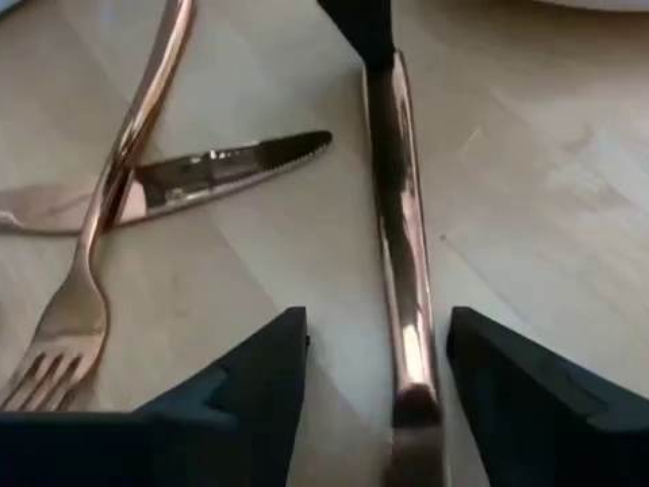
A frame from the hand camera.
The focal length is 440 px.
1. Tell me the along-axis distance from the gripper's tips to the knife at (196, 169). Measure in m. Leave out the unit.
0.036
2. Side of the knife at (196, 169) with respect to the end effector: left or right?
left
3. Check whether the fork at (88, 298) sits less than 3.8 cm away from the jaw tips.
No.
